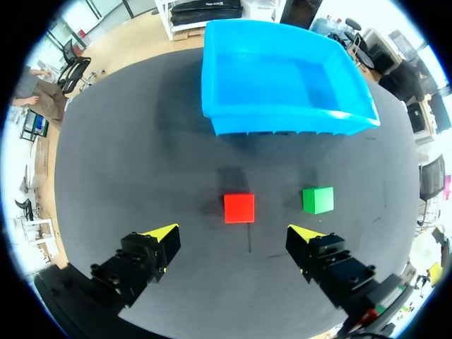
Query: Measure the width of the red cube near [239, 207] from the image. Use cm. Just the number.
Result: 3
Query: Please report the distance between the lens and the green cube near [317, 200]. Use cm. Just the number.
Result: 15
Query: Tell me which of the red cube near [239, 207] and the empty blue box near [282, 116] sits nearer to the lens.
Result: empty blue box
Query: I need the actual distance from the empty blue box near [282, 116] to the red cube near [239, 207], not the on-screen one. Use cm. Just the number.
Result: 10
